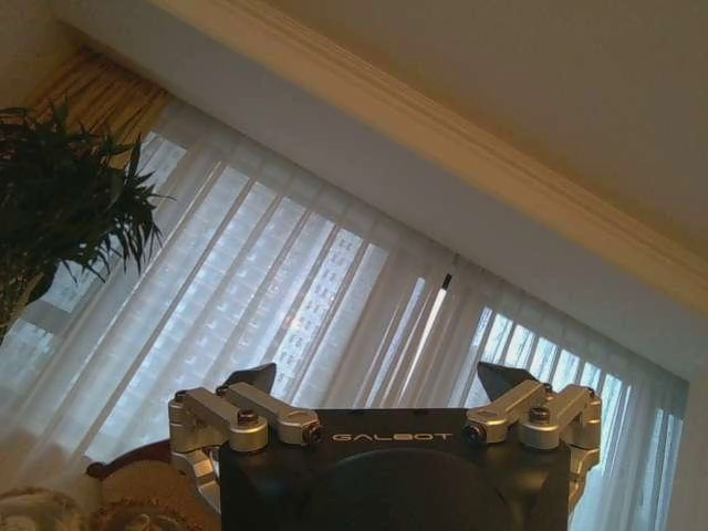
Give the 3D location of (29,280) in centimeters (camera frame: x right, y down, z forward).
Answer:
(-116.4, 3.7, 153.7)

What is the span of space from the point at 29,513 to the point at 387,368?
168.2 centimetres

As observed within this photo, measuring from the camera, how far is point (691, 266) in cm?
188.5

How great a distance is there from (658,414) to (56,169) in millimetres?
3445

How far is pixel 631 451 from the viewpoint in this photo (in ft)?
8.602

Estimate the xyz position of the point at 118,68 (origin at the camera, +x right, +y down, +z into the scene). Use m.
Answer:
(-1.257, -1.077, 2.292)

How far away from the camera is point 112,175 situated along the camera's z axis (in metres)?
1.458

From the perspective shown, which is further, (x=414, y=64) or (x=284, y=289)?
(x=284, y=289)

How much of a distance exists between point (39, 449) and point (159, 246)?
1.086 metres

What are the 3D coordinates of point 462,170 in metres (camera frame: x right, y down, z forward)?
(0.445, -0.409, 1.782)

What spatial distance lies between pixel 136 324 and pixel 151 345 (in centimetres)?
13.1

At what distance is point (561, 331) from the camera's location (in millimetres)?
2731

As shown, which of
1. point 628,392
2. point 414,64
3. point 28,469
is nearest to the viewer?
point 414,64

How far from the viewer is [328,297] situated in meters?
2.441

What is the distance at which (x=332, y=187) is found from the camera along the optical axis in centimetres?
259.4

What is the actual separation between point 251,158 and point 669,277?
2.187 metres

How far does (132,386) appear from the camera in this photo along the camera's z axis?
211.0 cm

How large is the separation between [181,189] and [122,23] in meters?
0.817

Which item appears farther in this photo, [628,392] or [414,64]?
[628,392]

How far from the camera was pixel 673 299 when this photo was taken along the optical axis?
1.869 metres

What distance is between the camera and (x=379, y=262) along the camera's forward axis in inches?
100.94

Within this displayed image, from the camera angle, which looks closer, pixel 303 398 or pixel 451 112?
pixel 451 112

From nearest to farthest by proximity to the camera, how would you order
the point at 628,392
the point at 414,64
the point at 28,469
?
the point at 414,64 < the point at 28,469 < the point at 628,392
